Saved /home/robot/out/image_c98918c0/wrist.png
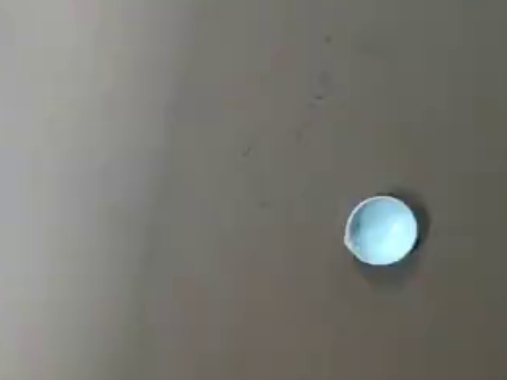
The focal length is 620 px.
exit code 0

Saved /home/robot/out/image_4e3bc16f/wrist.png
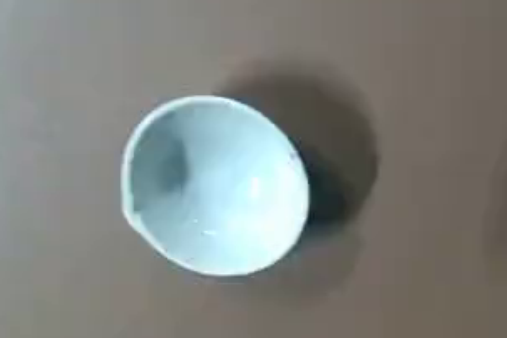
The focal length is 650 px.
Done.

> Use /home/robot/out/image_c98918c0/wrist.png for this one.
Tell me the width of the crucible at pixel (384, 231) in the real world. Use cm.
approx. 6.6 centimetres
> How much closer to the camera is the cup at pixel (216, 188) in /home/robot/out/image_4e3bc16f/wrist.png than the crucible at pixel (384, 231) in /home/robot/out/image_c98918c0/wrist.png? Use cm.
35.2 centimetres
